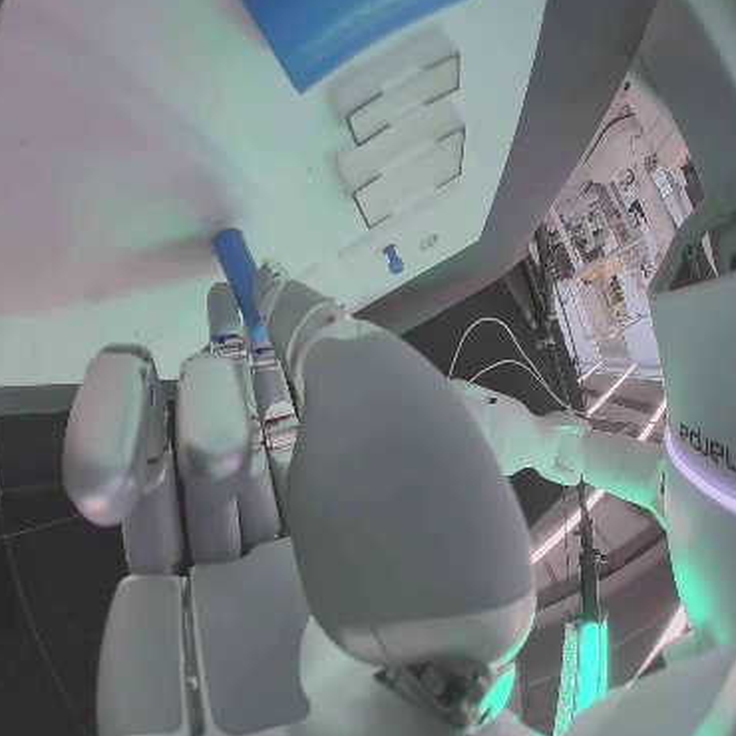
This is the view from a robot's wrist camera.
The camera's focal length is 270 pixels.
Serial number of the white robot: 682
### Depth-wise, which is further back, the spot at pixel (162, 333) or the spot at pixel (182, 197)?
spot at pixel (162, 333)

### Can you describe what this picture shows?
A grey robotic hand reaches over a white surface with blue objects on it, with part of a white robot body and a cluttered room to the right.

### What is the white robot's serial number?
The white robot's serial number is 682.

### How far off is the spot at pixel (319, 110) from the thin blue peg at (239, 285)? Report lengths in centimeters. A rough figure will do.
8

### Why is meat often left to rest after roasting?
Resting lets the juices settle back into the meat, so less is lost when it is carved.

### At what distance from the camera does the thin blue peg at (239, 285) appear? Report lengths in centimeters. A rough figure will do.
12

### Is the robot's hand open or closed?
Its thumb and a finger are closed around a blue cylinder, while the other fingers are partly curled.

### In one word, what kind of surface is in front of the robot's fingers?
Table

